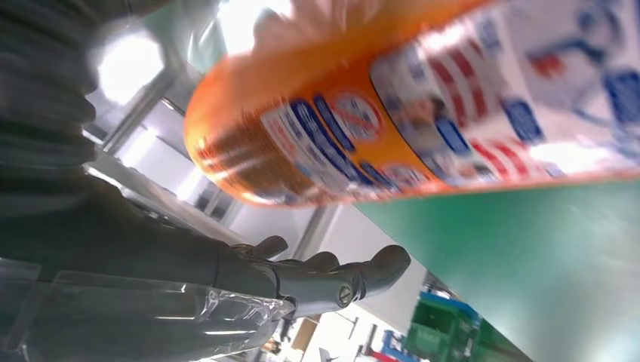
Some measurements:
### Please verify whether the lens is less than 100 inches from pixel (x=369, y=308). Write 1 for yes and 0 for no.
1

